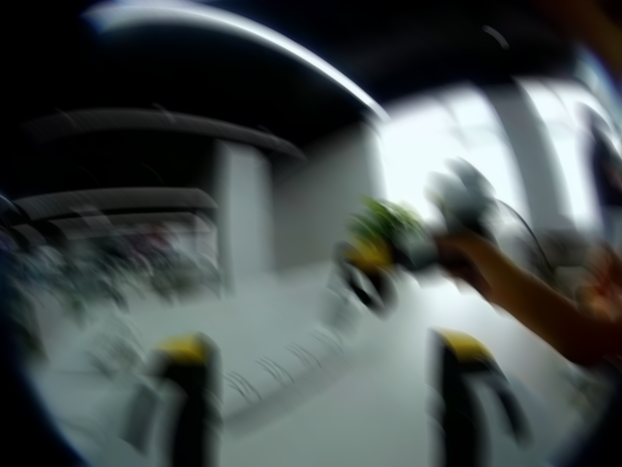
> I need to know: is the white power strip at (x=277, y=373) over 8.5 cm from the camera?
yes
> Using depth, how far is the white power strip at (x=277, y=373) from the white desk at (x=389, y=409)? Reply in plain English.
12.6 cm
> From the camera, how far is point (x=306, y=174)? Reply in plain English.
I'd estimate 316.4 cm.
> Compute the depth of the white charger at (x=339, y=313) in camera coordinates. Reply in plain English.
25.8 cm or so.
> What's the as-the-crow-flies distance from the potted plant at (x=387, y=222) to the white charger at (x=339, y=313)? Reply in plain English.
Best guess: 79.5 cm.
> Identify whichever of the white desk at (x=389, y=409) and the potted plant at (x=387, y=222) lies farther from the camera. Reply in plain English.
The farther one is the potted plant.
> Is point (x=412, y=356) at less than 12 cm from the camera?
no
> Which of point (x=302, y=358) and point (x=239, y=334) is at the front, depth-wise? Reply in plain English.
Going with point (x=302, y=358).
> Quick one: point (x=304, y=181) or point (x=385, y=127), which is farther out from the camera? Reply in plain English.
The farther one is point (x=304, y=181).
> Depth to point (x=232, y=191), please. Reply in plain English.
Estimated at 271.7 cm.
